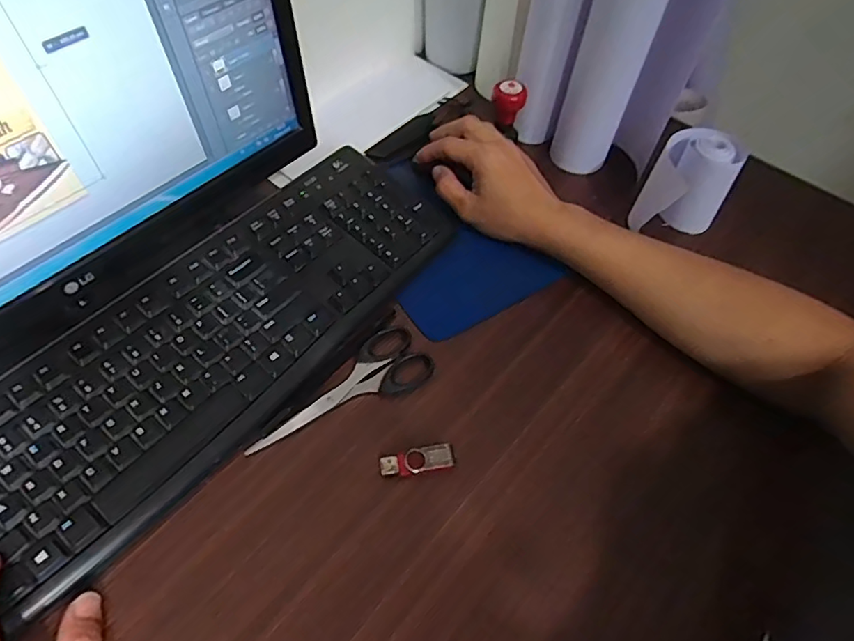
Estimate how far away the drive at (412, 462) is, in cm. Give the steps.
Edges: (379, 467), (453, 454)
Real span across the view: about 5.4 cm
Span in the image = sqrt((453 - 379)^2 + (467 - 454)^2) = 75 px
Focal length: about 540 px
Depth = focal length * real span / span in the image = 540 * 5.4 / 75 = 38.9 cm
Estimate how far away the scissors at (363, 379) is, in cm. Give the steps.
Edges: (245, 455), (405, 328)
Real span across the view: about 15.8 cm
Span in the image = sqrt((405 - 245)^2 + (455 - 328)^2) = 204 px
Depth = focal length * real span / span in the image = 540 * 15.8 / 204 = 41.8 cm
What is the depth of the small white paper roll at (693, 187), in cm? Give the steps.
Edges: (695, 127), (638, 230)
Real span across the view: about 11.1 cm
Span in the image = sqrt((695 - 638)^2 + (230 - 127)^2) = 118 px
Depth = focal length * real span / span in the image = 540 * 11.1 / 118 = 50.8 cm
